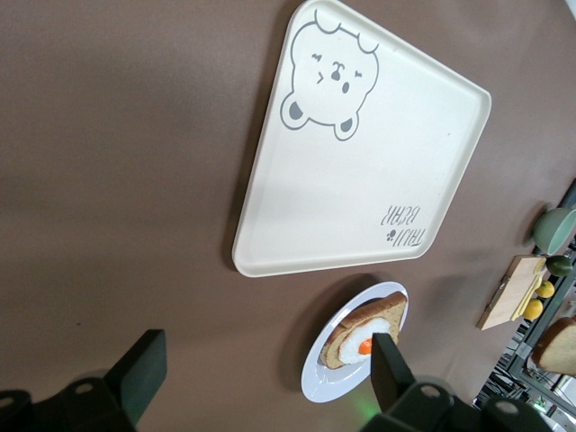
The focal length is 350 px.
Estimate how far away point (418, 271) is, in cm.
62.1
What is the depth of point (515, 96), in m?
0.559
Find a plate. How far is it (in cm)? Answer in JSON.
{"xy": [325, 384], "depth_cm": 53.4}
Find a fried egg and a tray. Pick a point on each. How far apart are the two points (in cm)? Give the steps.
Fried egg: pixel (355, 350), depth ≈ 51.6 cm
Tray: pixel (373, 128), depth ≈ 39.1 cm
Offset across the image ≈ 29.6 cm
Depth offset = 51.6 − 39.1 = 12.5 cm
Total distance = √(offset across the image² + depth offset²) = √(29.6² + 12.5²) = 32.1 cm
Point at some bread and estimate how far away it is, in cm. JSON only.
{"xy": [389, 308], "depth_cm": 51.1}
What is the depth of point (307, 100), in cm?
32.3
